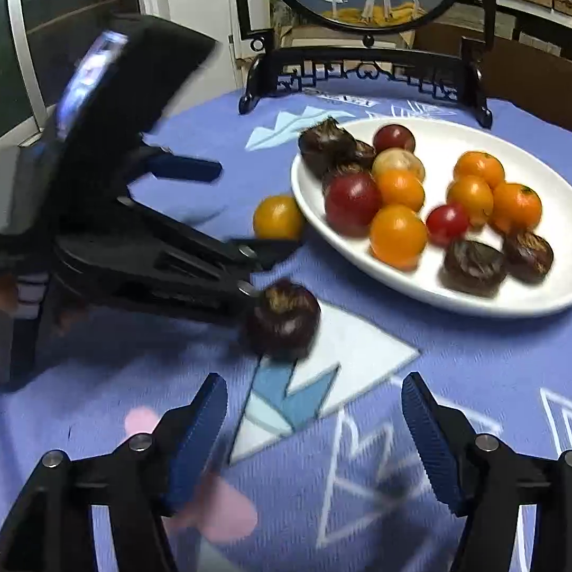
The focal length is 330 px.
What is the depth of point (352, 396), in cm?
15.3
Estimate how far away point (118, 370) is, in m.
0.163
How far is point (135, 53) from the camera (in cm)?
6.8
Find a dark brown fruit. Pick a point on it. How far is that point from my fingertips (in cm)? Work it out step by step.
Where the fingertips would meet: pixel (318, 384), depth ≈ 12.9 cm
Dark brown fruit: pixel (283, 316), depth ≈ 15.9 cm
Ahead = object depth - fingertip depth = 15.9 - 12.9 = 3.0 cm
Right of the fingertips ≈ -1.7 cm
Down from the fingertips ≈ -2.6 cm
Total distance = √(ahead² + right² + down²) = √(3.0² + (-1.7)² + (-2.6)²) = 4.3 cm
